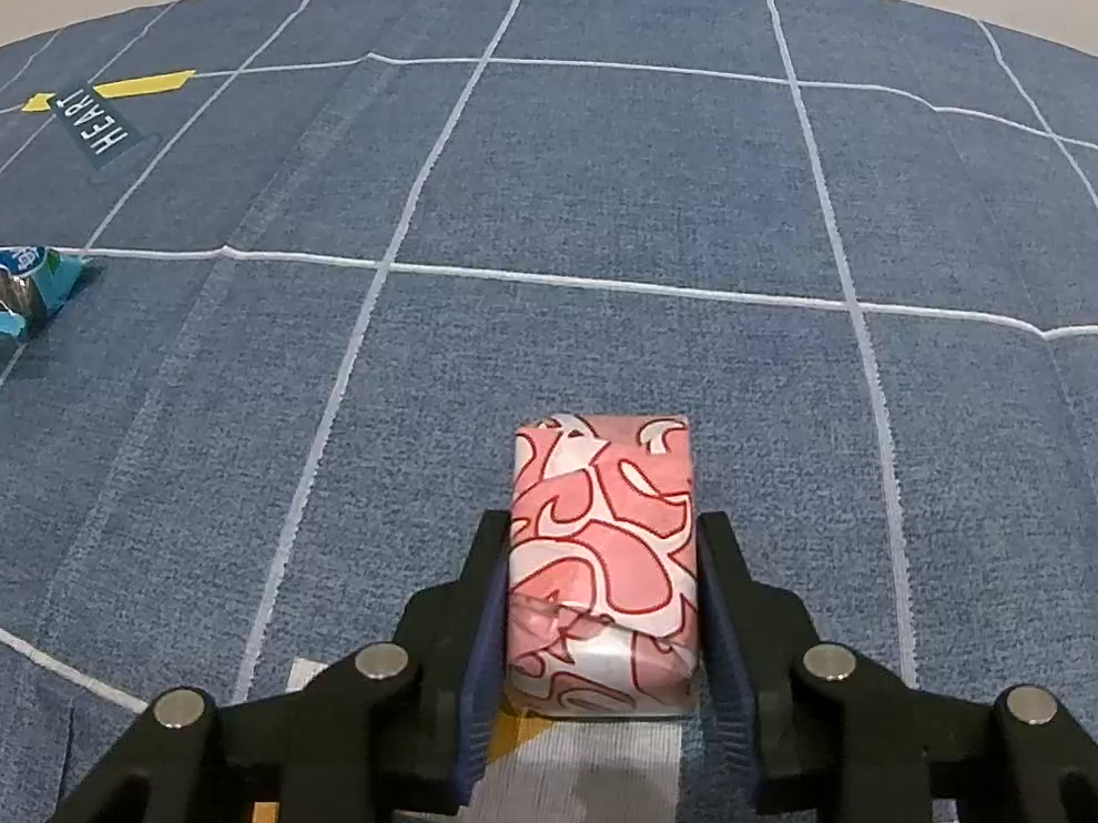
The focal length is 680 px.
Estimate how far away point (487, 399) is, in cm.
15.0
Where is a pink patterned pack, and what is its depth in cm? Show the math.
Location: (602, 568)
Opposite edges: (510, 564), (695, 567)
Apparent span = sqrt((695 - 510)**2 + (567 - 564)**2) = 185 px
Real span ~ 2.9 cm
Depth = focal length * real span / apparent span = 680 * 2.9 / 185 = 10.7 cm
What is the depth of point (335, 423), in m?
0.14
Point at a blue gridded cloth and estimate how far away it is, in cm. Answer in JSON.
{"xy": [911, 258], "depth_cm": 18.2}
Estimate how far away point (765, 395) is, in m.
0.15
